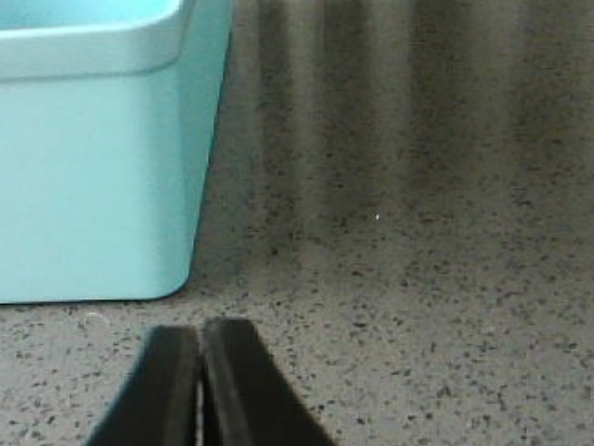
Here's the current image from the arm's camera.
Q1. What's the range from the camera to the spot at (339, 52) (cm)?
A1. 51.9

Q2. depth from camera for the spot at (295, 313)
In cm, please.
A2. 31.3

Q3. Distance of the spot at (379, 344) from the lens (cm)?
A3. 29.7

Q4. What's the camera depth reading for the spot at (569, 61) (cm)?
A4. 48.1

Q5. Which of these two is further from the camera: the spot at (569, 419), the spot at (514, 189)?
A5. spot at (514, 189)

